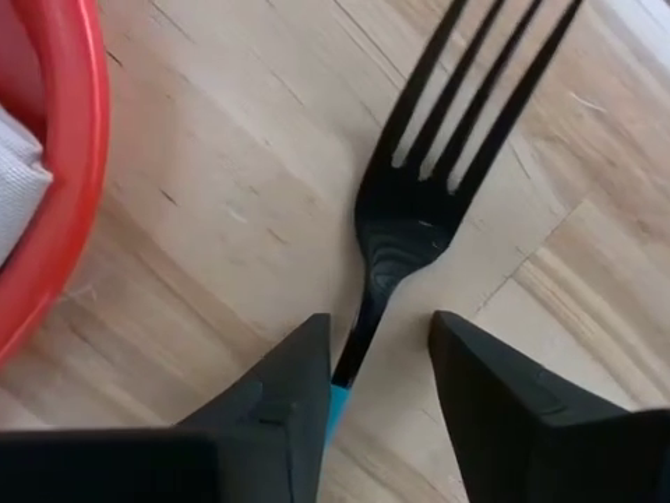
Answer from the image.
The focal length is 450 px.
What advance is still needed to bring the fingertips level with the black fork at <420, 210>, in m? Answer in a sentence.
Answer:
To be level with the black fork at <420, 210>, the gripper must still advance 0.005 m.
